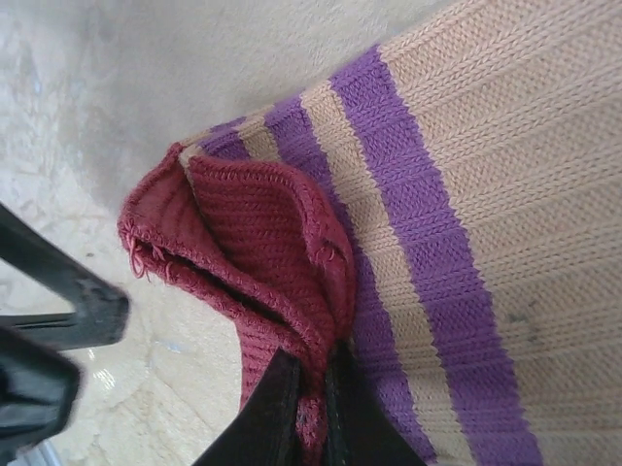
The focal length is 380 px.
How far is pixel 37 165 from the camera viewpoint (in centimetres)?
22.2

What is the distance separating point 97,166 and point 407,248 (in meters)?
0.157

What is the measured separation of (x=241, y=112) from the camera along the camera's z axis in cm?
11.8

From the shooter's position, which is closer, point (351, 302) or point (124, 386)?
point (351, 302)

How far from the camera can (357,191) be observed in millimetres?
86

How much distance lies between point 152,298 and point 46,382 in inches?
3.31

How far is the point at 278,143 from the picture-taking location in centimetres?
9.5

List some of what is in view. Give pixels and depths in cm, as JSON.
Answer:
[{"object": "beige sock", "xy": [466, 194], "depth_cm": 7.4}]

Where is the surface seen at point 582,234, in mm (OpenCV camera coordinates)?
(49, 1, 68)

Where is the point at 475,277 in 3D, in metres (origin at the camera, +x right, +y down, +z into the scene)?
(0.033, 0.009, 0.075)

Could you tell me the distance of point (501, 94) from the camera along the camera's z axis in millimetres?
71

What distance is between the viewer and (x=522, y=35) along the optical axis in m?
0.070

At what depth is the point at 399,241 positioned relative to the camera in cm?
8.2

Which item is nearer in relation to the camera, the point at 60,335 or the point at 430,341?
the point at 430,341

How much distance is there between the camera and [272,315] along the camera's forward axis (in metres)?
0.081

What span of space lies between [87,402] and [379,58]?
0.224 m

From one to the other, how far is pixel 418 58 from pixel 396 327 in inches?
2.24

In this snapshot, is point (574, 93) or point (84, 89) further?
point (84, 89)
